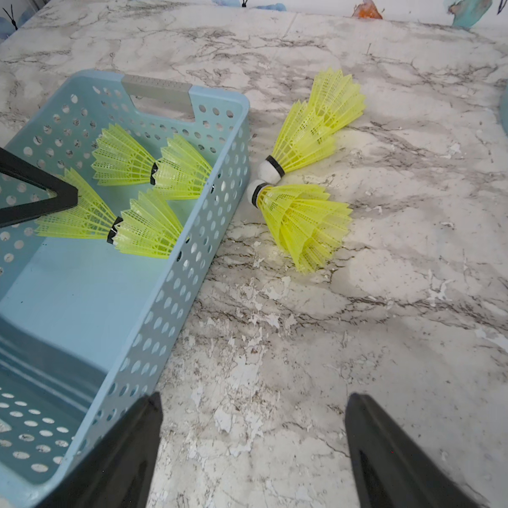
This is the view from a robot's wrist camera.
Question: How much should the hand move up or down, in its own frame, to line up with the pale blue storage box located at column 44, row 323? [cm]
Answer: Down 8.9 cm.

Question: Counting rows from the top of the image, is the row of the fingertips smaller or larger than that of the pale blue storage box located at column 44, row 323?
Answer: Larger.

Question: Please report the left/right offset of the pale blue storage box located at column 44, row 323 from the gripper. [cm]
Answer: Left 19.3 cm.

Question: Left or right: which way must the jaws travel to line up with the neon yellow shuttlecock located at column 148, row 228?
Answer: Left.

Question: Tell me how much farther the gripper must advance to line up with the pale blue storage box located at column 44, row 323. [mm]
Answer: 149 mm.

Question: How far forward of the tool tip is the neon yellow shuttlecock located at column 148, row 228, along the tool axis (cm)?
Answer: 17.2 cm.

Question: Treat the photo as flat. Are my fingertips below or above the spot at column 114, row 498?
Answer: Above.

